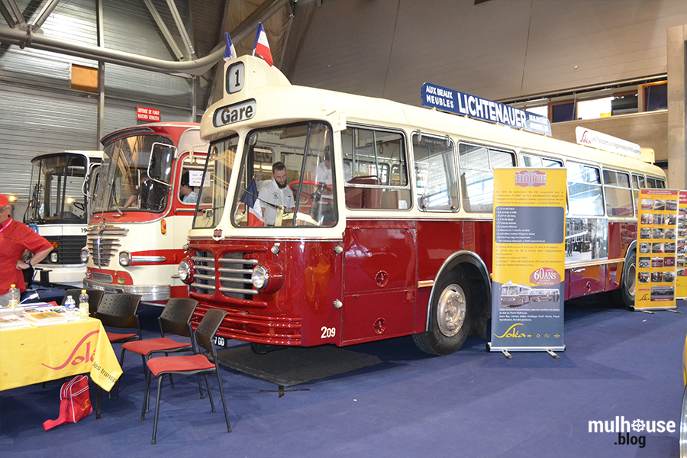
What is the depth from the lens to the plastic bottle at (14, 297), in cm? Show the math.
Edges: (14, 284), (14, 307)
Physical size across the view ≈ 19.9 cm
Size in pixels = 307 − 284 = 23 px
Focal length ≈ 540 px
Distance = focal length × physical size / size in pixels = 540 × 19.9 / 23 = 467.2 cm
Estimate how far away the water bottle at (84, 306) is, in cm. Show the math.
Edges: (83, 289), (84, 319)
Physical size across the view ≈ 24.3 cm
Size in pixels = √((84 − 83)² + (319 − 289)²) = 30 px
Distance = focal length × physical size / size in pixels = 540 × 24.3 / 30 = 437.4 cm
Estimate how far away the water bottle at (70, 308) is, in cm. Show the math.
Edges: (68, 295), (71, 321)
Physical size across the view ≈ 21.2 cm
Size in pixels = √((71 − 68)² + (321 − 295)²) = 26 px
Distance = focal length × physical size / size in pixels = 540 × 21.2 / 26 = 440.3 cm
